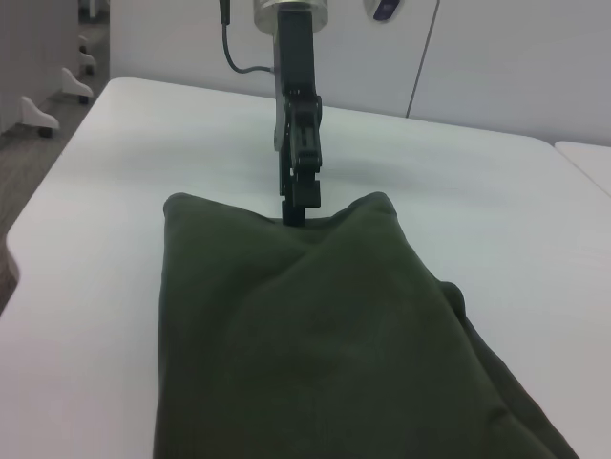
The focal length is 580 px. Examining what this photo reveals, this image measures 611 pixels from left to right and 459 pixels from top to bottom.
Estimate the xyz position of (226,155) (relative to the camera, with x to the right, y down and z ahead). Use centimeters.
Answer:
(-8.8, -7.9, 60.3)

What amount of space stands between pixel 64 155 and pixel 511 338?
1.350 ft

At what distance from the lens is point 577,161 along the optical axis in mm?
777

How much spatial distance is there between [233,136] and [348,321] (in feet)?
1.187

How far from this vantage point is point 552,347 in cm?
41.1

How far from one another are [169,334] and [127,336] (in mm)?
41

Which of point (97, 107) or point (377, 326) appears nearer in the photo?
point (377, 326)

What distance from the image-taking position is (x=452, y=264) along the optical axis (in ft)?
1.603

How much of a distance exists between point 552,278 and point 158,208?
0.338 m

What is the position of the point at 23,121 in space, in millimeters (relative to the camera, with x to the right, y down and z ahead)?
(-1097, -416, 2229)

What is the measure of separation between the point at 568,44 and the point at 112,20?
1.965 feet

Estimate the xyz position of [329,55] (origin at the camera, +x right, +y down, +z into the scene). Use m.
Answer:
(0.025, -0.235, 0.778)

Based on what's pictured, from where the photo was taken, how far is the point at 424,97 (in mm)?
818

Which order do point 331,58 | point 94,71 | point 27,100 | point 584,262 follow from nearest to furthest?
point 584,262 → point 331,58 → point 27,100 → point 94,71

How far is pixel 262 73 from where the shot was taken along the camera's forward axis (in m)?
0.777

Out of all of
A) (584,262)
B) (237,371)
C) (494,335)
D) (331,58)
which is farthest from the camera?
(331,58)

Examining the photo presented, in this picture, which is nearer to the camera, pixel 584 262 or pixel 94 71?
pixel 584 262

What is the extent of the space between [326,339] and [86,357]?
0.444ft

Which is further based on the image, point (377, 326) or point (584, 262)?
point (584, 262)

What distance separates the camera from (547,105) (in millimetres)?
836

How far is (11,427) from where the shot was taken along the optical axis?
0.280 meters

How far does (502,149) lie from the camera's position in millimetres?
771

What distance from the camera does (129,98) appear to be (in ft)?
2.247
